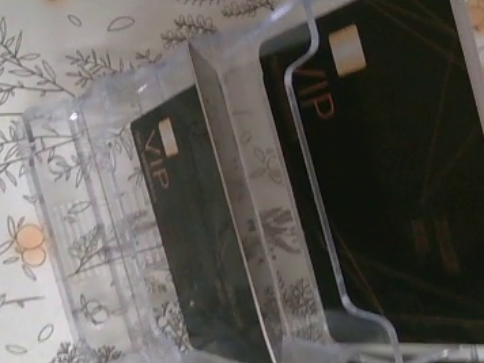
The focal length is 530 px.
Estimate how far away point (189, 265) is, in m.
0.18
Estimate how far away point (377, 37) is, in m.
0.13
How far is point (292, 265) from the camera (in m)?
0.23
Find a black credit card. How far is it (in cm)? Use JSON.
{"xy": [385, 94], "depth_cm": 13.4}
